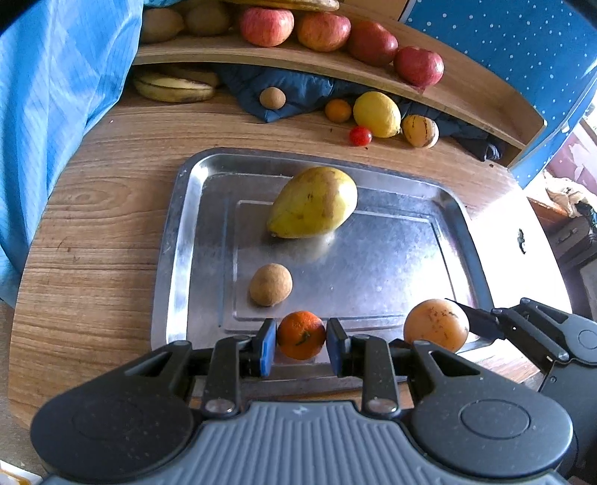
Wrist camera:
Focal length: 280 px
Which would a tape measure from the camera show a smaller reading for, the small brown round fruit at pixel 271,284 or the lemon? Answer: the small brown round fruit
First claim: the small brown round fruit at pixel 271,284 is closer to the camera than the lemon. Second claim: the lemon is closer to the camera than the small brown round fruit at pixel 271,284. Which should be accepted, the first claim or the second claim? Answer: the first claim
Slicing the image top to bottom at a point between the small brown round fruit at pixel 271,284 and the lemon, would the lemon be in the right or left half? Answer: right
Compared with the lemon, does the small brown round fruit at pixel 271,284 have more room between it and the photo's top edge? Answer: yes
A vertical partition drawn in the image halfway between the small brown round fruit at pixel 271,284 and the lemon splits the picture in two. Which part holds the small brown round fruit at pixel 271,284: right or left? Answer: left
